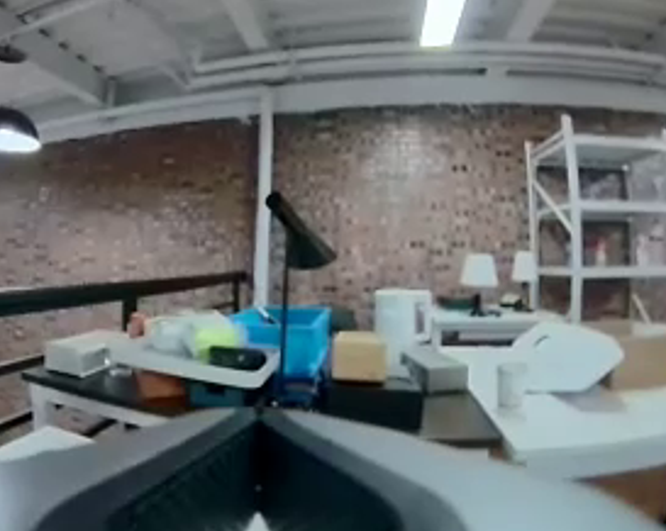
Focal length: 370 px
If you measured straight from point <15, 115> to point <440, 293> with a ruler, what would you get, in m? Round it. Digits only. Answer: 3.3
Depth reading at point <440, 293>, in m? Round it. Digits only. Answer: 2.8
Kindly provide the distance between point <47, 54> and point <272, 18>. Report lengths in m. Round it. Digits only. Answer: 1.9
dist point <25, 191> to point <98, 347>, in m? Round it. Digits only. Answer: 3.7
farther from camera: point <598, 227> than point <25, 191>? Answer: Nope
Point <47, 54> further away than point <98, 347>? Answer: Yep
